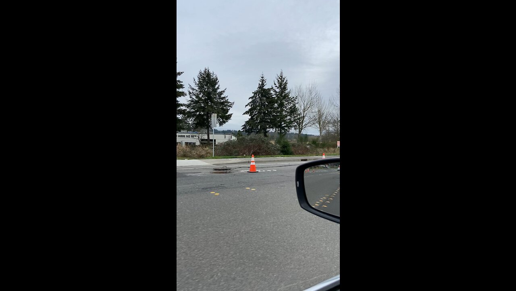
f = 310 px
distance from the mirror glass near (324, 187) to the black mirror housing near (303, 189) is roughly 0.063 metres
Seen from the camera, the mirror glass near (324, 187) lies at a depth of 0.894 metres.
